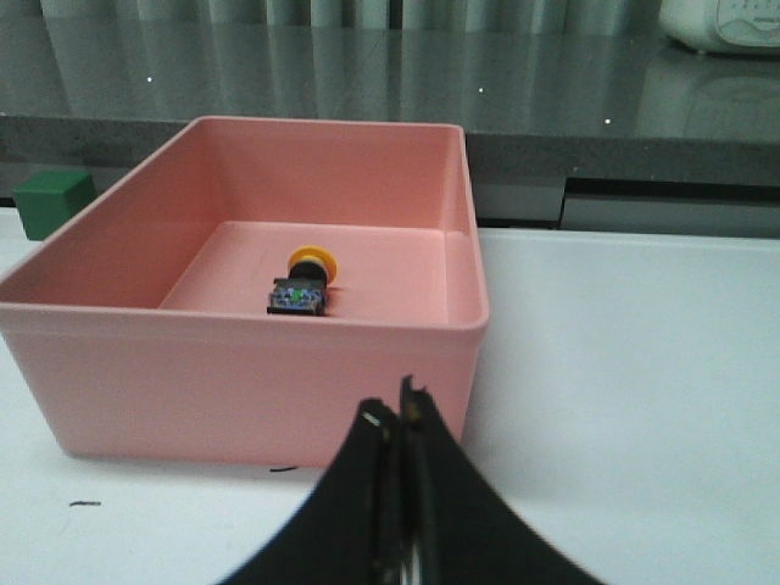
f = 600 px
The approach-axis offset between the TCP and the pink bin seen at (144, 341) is 15.5 cm.
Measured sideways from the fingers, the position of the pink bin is 11.7 cm left.
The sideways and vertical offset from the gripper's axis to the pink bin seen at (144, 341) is 11.7 cm left and 5.6 cm down.
